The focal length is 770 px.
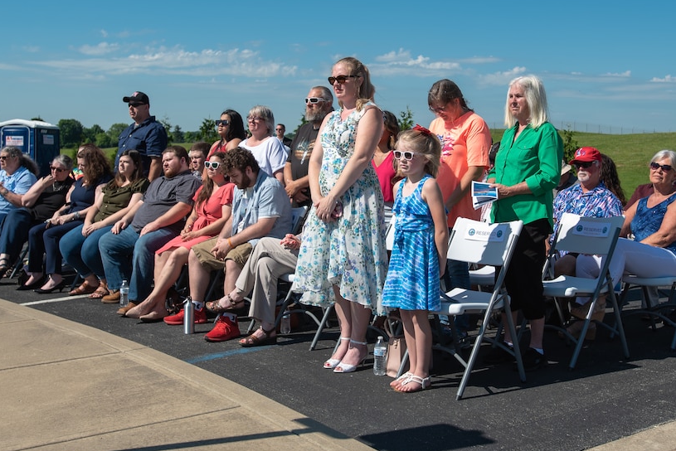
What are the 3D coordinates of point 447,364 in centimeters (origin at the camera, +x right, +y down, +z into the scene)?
(79, 100, 554)

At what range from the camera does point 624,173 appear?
135ft

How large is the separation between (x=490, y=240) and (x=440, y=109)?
152 centimetres

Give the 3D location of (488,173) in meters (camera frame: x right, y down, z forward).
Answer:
(1.37, -0.47, 6.89)

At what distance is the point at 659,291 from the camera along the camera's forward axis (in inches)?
288

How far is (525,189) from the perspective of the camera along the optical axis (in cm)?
530

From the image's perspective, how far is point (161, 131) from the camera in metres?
8.90

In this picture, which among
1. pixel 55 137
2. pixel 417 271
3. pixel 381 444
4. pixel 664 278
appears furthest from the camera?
pixel 55 137

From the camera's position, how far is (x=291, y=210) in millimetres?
6832

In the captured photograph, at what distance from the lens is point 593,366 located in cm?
541

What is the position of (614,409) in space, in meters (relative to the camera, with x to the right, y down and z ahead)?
(1.60, 1.07, 4.41)

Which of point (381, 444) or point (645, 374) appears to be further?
point (645, 374)

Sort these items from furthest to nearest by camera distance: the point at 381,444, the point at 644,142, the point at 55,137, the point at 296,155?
1. the point at 644,142
2. the point at 55,137
3. the point at 296,155
4. the point at 381,444

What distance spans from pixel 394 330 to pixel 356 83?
191 centimetres

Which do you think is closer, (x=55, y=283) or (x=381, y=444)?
(x=381, y=444)

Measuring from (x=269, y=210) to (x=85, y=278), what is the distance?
3.04 meters

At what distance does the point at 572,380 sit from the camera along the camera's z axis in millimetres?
5068

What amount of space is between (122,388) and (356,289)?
160cm

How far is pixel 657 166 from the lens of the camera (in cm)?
623

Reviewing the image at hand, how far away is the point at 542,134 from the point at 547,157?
180 mm

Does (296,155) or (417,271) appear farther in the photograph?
(296,155)

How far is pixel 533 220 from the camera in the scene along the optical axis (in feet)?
17.6

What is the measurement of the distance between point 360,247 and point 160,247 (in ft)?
9.95
